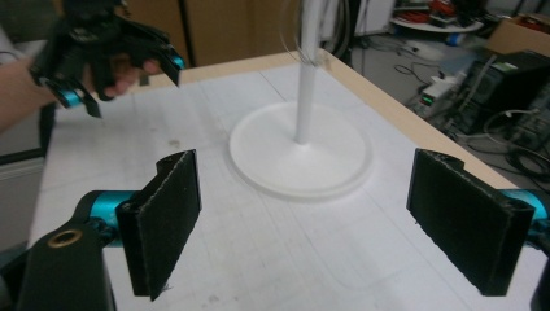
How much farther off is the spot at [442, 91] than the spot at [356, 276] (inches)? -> 48.9 inches
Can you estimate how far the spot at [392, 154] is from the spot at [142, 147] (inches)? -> 14.3 inches
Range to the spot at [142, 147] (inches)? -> 16.1 inches
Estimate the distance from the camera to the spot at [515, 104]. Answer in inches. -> 55.4 inches
